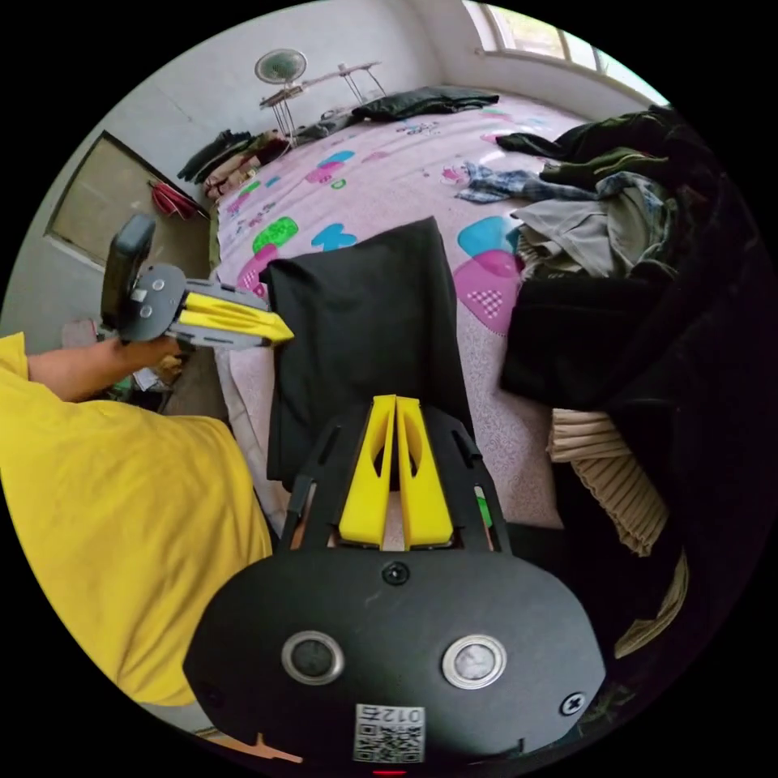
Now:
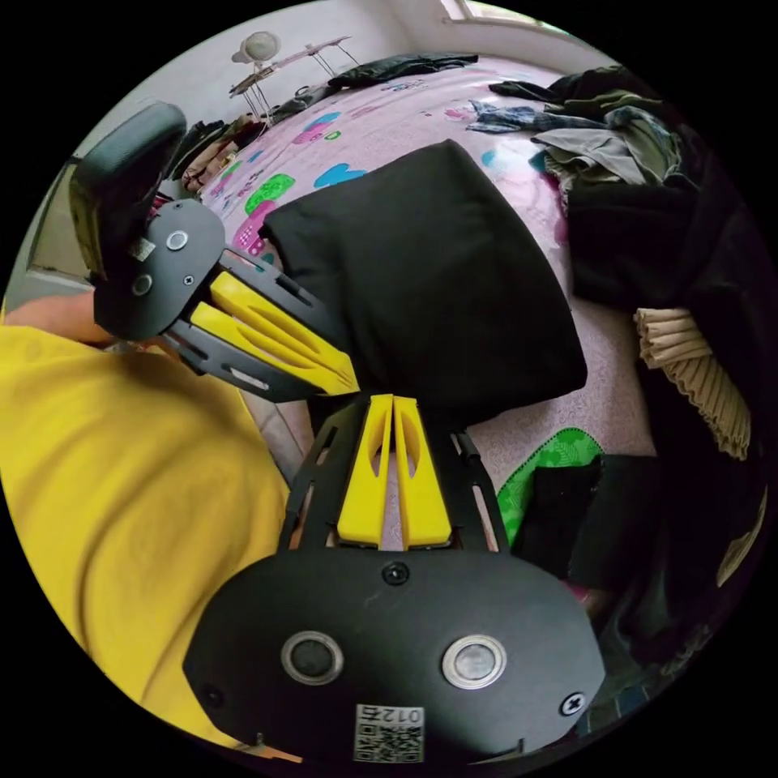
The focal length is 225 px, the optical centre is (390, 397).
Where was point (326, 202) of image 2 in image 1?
[315, 269]
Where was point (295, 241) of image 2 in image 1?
[284, 310]
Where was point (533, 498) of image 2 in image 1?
hidden
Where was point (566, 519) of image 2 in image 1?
hidden
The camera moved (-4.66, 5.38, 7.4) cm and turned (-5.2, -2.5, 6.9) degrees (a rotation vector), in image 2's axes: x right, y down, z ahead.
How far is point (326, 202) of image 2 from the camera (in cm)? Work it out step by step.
Match in image 1: (315, 269)
Lens distortion: too large to triangulate
Depth by eye ≈ 23.6 cm
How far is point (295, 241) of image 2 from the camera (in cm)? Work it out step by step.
Match in image 1: (284, 310)
Lens distortion: too large to triangulate
Depth by eye ≈ 23.2 cm
